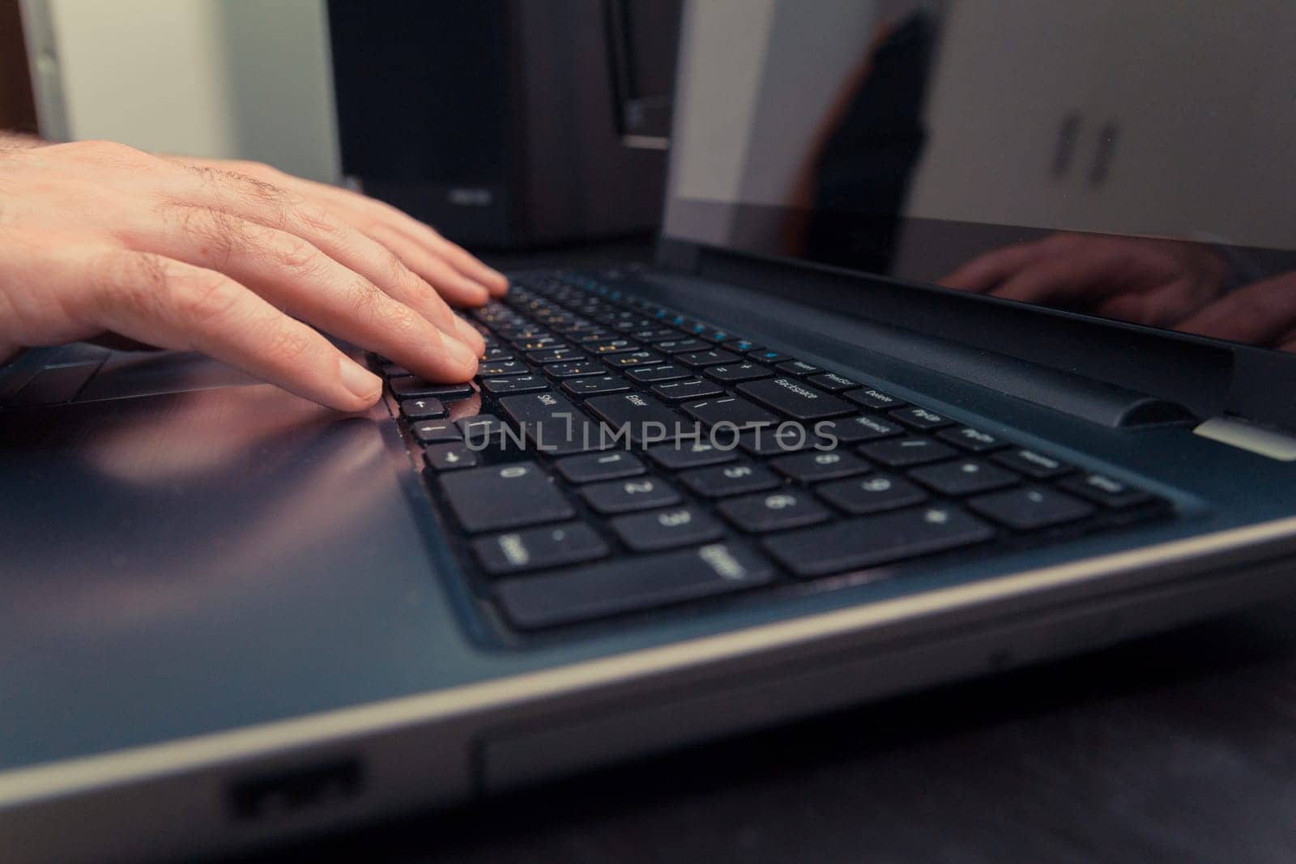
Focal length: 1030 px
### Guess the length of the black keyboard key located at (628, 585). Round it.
about 3 cm

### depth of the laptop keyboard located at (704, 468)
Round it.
about 16 cm

